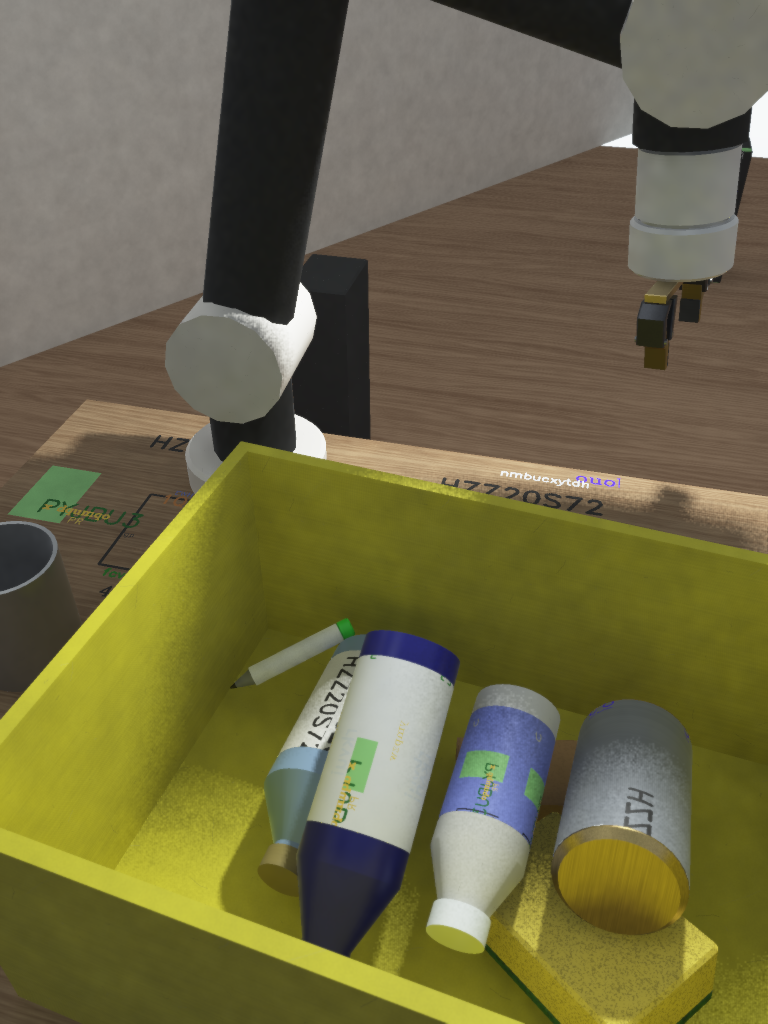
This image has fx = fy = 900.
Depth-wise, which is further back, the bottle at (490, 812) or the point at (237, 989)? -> The bottle at (490, 812) is farther.
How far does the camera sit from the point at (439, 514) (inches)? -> Roughly 22.2 inches from the viewpoint.
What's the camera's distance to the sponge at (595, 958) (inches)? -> 17.4 inches or so.
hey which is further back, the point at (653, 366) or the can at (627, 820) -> The farther one is the point at (653, 366).
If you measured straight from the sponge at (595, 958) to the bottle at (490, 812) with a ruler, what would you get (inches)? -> The distance is about 3.3 inches.
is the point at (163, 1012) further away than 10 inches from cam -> Yes
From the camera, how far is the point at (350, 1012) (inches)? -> Somewhere near 13.4 inches.
